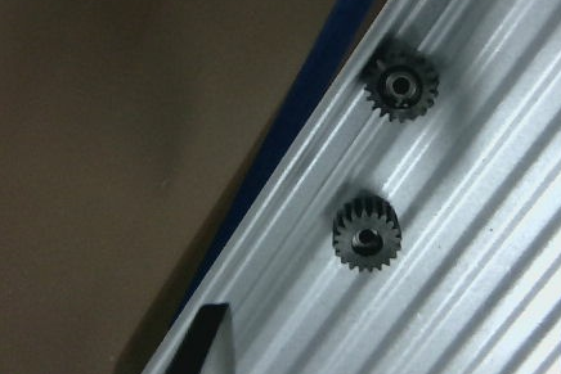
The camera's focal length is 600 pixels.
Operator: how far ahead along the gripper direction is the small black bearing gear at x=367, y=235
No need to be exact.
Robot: 3 cm
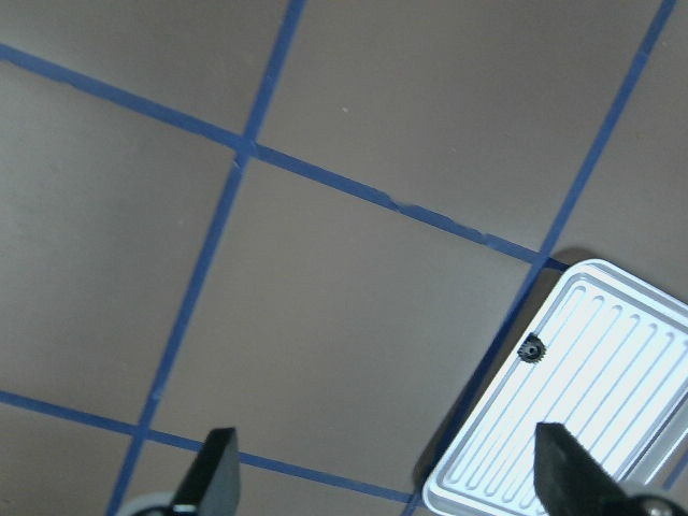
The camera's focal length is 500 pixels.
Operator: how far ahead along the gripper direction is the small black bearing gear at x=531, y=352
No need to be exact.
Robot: 23 cm
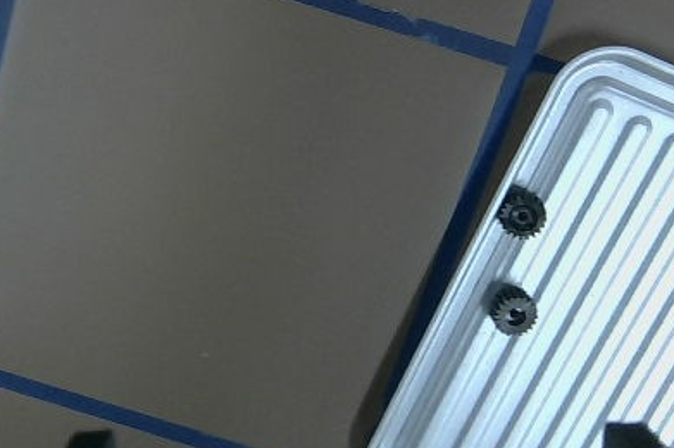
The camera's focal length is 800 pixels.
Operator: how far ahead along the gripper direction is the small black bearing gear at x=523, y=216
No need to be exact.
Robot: 22 cm
